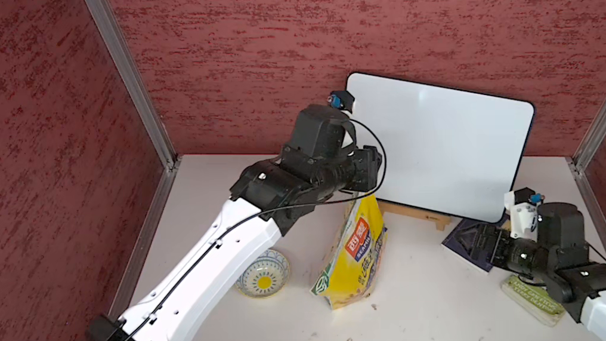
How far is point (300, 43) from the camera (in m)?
0.992
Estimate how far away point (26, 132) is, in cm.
72.9
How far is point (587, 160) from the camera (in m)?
1.247
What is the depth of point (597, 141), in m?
1.196
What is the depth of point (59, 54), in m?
0.817
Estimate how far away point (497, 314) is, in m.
0.943
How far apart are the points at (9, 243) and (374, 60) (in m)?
0.793
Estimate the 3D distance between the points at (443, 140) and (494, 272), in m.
0.329
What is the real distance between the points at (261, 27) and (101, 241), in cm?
59.0
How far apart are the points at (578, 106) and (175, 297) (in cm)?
108.8
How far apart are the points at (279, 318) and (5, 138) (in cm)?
58.7
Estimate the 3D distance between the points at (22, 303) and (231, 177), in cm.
56.8
